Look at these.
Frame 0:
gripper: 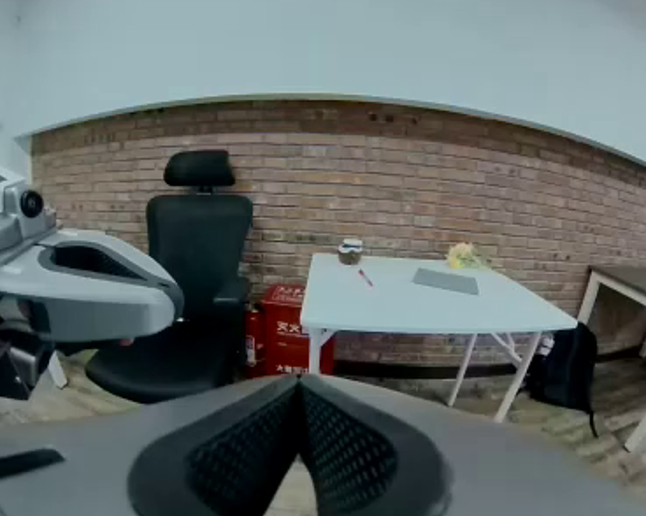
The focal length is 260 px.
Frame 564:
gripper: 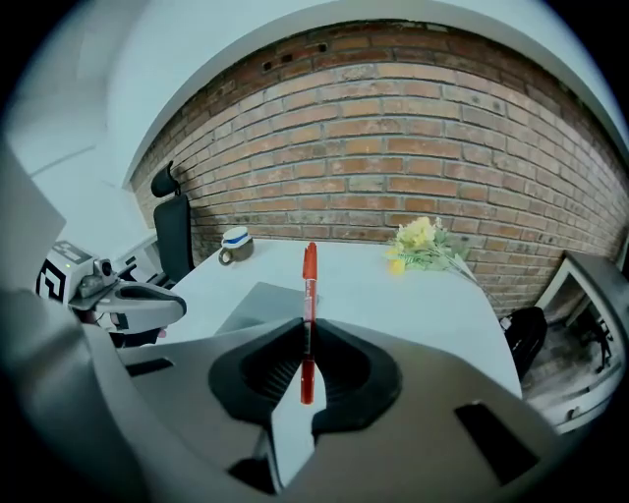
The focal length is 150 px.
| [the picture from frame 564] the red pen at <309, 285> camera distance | 12.9 centimetres |
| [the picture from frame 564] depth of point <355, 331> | 8.7 centimetres |
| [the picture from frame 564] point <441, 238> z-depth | 29.1 centimetres |
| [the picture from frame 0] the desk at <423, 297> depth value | 77.6 centimetres |
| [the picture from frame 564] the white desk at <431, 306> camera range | 22.0 centimetres |
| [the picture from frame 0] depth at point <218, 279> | 108.4 centimetres |
